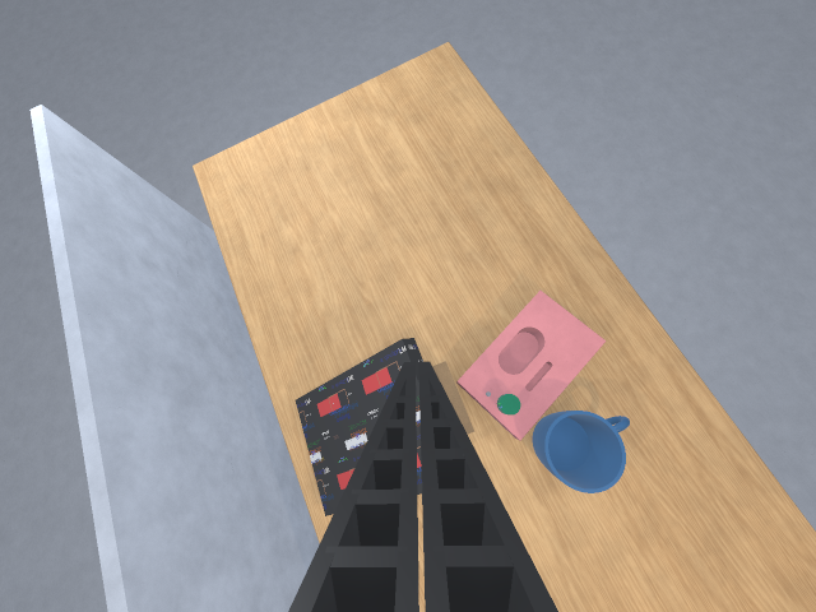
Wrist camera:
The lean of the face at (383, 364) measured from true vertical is 57°.
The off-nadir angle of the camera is 17°.
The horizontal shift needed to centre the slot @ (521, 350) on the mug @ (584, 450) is 5.7 inches.
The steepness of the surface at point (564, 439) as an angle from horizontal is 0°.
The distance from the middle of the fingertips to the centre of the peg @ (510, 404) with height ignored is 3.7 inches.
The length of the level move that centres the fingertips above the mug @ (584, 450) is 7.5 inches.
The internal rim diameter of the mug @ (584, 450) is 3.4 inches.
